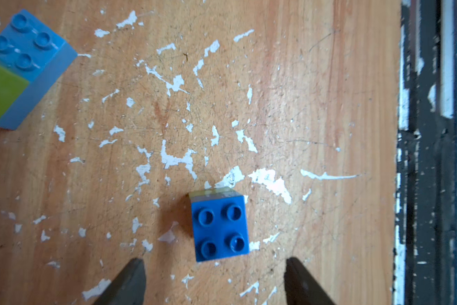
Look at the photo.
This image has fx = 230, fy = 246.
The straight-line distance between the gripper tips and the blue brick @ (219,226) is 3.7 centimetres.
